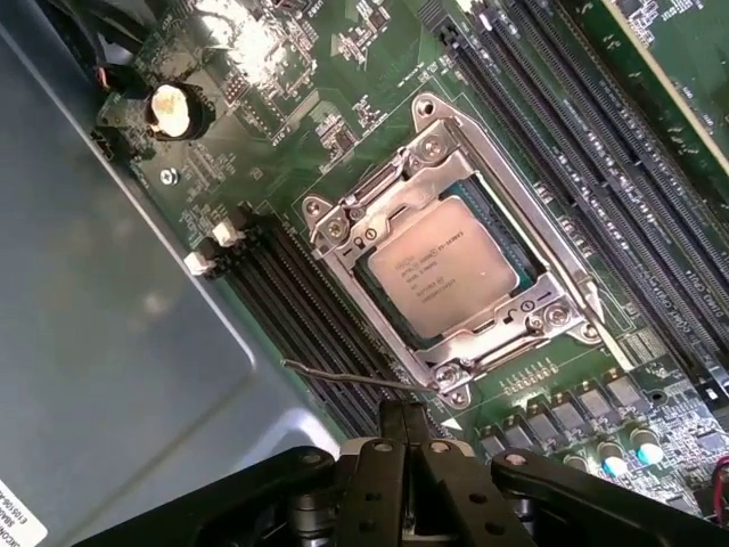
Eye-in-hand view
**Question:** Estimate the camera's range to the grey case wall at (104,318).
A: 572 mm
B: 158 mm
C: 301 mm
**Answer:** B

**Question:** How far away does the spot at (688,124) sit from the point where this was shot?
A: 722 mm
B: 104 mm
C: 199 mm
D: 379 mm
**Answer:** B

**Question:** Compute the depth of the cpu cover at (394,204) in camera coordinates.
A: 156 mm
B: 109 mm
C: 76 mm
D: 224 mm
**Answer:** A

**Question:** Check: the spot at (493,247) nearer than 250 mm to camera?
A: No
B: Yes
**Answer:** B

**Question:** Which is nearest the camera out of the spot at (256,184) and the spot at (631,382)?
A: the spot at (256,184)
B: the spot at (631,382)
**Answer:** B

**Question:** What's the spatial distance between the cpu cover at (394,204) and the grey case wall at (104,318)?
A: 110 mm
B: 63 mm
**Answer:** A

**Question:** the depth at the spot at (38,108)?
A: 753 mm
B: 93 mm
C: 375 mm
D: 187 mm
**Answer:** D

